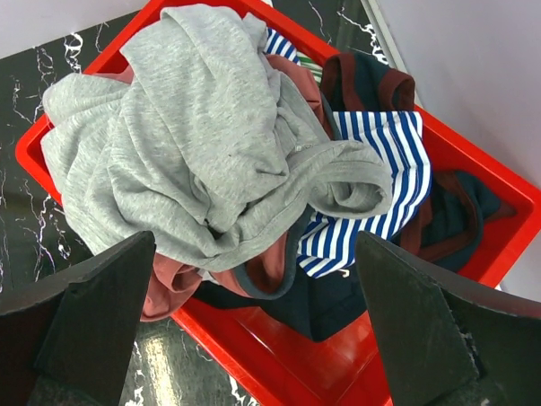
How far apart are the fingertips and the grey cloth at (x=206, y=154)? 11.1 cm.
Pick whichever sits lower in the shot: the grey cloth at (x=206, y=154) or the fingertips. The fingertips.
